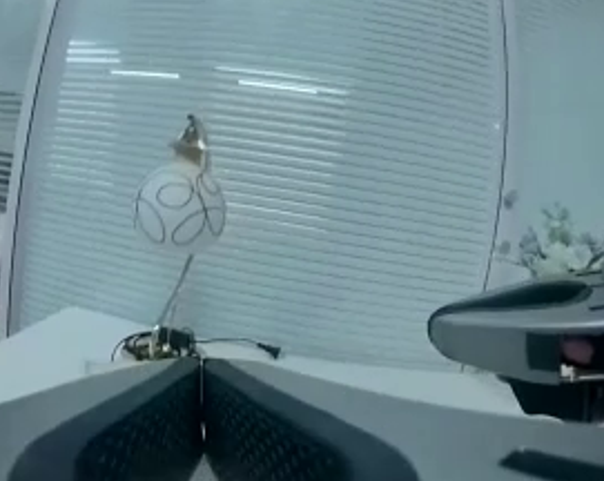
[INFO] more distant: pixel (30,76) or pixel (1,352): Pixel (30,76)
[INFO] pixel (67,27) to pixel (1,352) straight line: 717mm
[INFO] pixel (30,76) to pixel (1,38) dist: 180mm
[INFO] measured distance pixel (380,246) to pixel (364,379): 258mm
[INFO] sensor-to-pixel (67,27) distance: 554mm
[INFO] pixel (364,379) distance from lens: 644mm
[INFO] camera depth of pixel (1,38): 526mm
